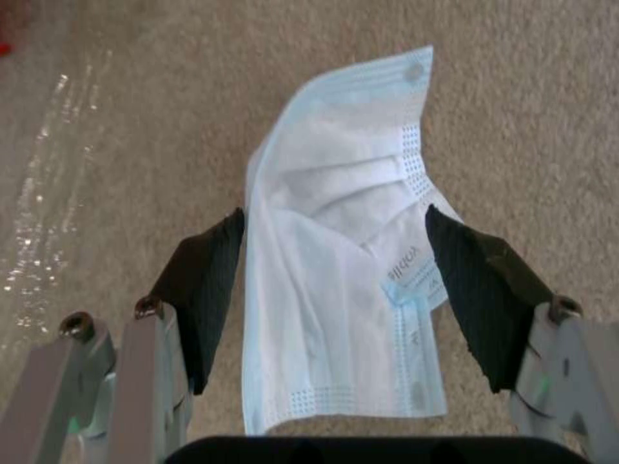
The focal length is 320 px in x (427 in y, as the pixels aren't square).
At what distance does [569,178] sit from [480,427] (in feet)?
0.31

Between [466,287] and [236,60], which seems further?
[236,60]

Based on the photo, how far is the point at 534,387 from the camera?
79 millimetres

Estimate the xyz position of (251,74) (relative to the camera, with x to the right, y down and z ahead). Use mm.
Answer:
(-31, -61, 164)

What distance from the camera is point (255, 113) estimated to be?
0.531ft

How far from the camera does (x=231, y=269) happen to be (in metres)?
0.12

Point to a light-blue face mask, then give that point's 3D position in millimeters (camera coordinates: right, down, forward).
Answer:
(341,270), at (14, 14, 147)

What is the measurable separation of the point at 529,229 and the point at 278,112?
12.5 centimetres

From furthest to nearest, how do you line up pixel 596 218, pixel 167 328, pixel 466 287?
1. pixel 596 218
2. pixel 466 287
3. pixel 167 328

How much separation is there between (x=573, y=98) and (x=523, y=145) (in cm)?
2.7

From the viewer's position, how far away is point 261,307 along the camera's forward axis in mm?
141

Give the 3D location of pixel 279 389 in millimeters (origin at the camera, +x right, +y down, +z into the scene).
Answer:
(-14, 54, 141)

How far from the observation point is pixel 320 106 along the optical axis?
5.46 inches

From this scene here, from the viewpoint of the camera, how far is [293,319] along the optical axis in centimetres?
14.4

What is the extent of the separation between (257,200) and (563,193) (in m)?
0.14

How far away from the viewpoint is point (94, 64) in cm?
17.7

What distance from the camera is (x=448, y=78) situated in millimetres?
151

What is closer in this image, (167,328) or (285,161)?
(167,328)
